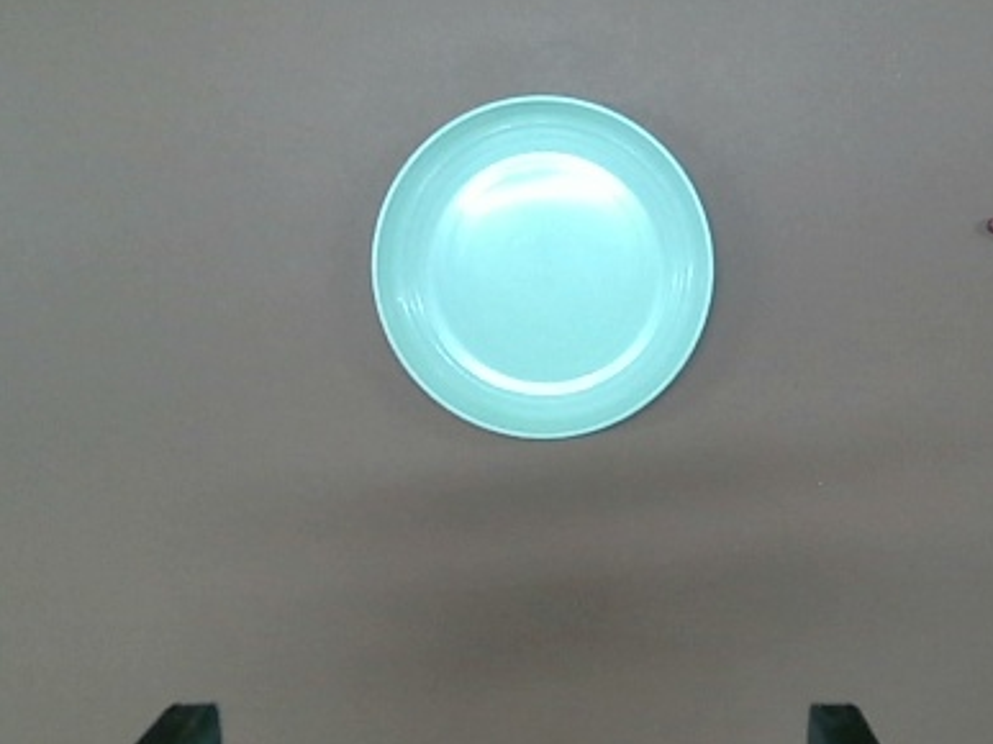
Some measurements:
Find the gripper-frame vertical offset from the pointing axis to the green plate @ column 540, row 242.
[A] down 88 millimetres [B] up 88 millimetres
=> B
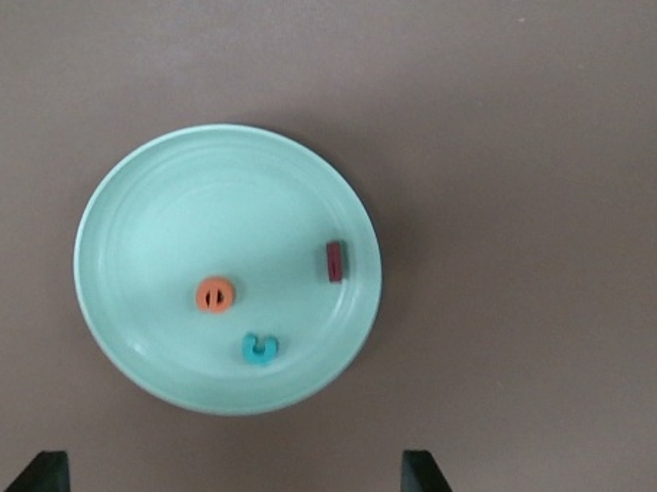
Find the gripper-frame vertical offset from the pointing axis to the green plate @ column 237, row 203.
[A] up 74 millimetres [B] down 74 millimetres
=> A
